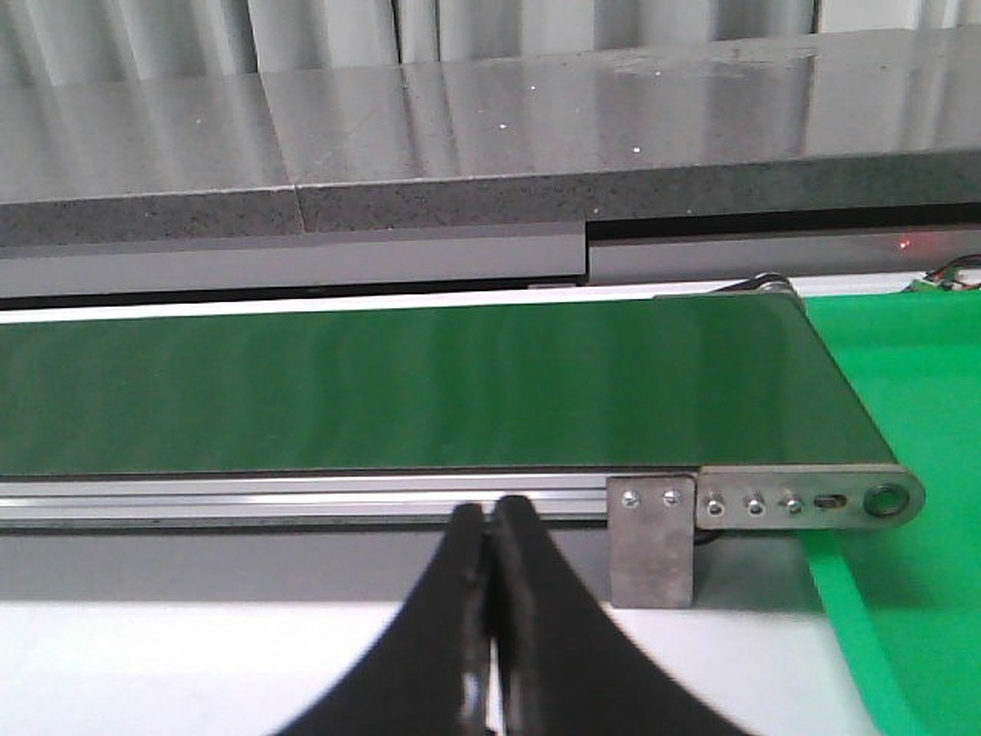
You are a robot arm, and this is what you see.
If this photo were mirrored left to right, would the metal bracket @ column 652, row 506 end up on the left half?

yes

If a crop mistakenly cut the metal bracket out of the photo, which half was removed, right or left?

right

